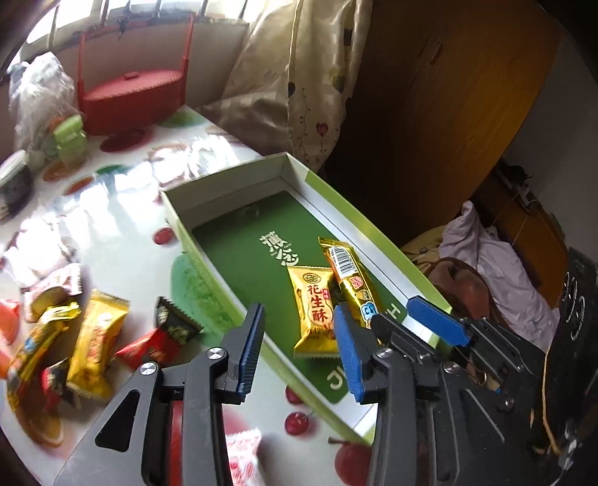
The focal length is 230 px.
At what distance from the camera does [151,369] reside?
6.3cm

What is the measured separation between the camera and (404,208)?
2.803 feet

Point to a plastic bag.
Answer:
(37,94)

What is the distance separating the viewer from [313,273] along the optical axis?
0.191 meters

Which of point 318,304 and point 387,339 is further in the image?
point 318,304

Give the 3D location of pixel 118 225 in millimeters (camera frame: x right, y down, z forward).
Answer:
(-175, -25, 174)

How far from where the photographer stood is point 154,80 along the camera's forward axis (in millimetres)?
264

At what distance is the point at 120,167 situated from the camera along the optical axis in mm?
219

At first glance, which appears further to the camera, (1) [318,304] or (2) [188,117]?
(2) [188,117]

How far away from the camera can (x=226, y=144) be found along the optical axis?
0.980ft

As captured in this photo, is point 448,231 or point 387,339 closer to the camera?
point 387,339

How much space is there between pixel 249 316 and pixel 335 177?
3.102 ft

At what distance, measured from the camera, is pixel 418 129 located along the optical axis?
65.2 centimetres

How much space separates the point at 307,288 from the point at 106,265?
17.6cm

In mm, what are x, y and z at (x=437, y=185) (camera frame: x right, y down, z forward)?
(525, -244, 721)

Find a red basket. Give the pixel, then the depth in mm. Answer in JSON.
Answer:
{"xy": [131, 97], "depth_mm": 233}

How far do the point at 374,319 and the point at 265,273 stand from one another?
0.311ft

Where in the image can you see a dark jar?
[15,180]

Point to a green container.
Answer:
[71,138]

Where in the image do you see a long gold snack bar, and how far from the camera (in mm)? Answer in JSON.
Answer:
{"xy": [350, 277], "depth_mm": 185}

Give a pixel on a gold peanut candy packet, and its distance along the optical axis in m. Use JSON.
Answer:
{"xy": [313, 310], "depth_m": 0.160}

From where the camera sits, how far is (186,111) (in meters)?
0.350

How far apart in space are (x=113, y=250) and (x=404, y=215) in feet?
3.110
